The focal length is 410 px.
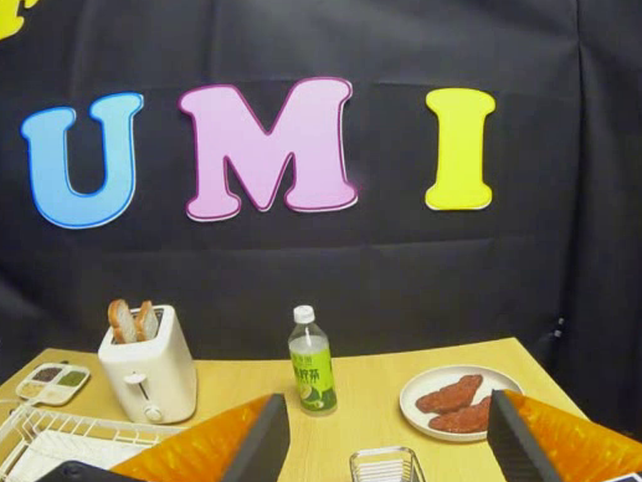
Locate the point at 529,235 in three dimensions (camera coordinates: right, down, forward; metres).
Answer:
(0.487, -0.015, 0.867)

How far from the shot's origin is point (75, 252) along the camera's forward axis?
0.790m

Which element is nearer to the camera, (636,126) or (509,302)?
(636,126)

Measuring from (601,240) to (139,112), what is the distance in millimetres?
1092

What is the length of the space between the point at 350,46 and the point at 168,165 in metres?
0.457

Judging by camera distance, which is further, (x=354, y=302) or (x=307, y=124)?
(x=354, y=302)

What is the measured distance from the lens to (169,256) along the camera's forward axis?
80.6cm

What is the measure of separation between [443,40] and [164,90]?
1.960ft

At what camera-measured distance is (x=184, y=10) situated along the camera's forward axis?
27.38 inches

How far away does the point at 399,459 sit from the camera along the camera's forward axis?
0.488 metres

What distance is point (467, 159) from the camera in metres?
0.814

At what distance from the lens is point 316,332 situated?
22.48 inches

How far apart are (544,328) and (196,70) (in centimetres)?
109.2

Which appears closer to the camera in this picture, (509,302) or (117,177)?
(117,177)

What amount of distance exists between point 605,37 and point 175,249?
114.3 cm

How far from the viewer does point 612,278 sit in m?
0.797

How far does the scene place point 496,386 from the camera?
0.586 metres

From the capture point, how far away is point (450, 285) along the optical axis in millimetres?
866

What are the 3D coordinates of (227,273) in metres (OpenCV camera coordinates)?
(-0.194, 0.077, 0.822)

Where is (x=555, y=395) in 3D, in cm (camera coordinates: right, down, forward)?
(37.4, 29.9, 54.2)

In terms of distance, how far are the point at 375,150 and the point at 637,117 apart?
61.3 centimetres
